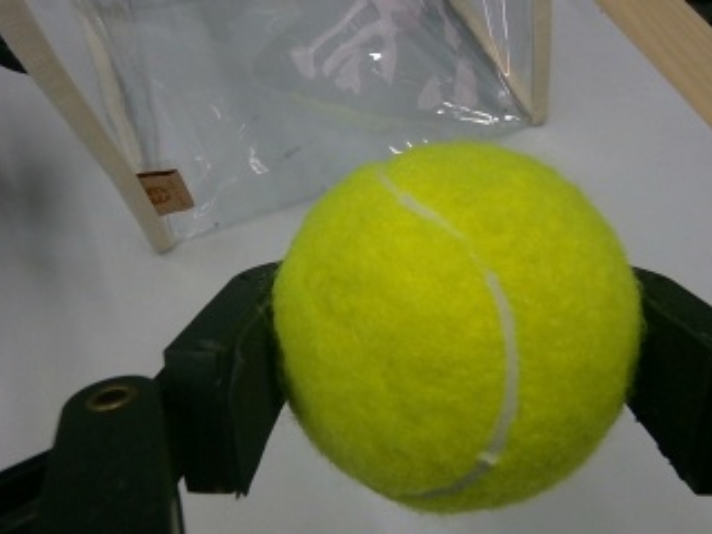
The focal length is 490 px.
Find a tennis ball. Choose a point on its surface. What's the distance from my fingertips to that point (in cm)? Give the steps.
Where the fingertips would meet: pixel (444, 294), depth ≈ 11.2 cm
Tennis ball: pixel (457, 294), depth ≈ 6.7 cm
Ahead = object depth - fingertip depth = 6.7 - 11.2 = -4.5 cm
Right of the fingertips ≈ -0.2 cm
Down from the fingertips ≈ -0.3 cm
Distance = sqrt(ahead^2 + right^2 + down^2) = sqrt((-4.5)^2 + (-0.2)^2 + (-0.3)^2) = 4.5 cm
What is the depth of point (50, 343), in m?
0.242
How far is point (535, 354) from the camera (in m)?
0.068
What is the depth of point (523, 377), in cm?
6.7
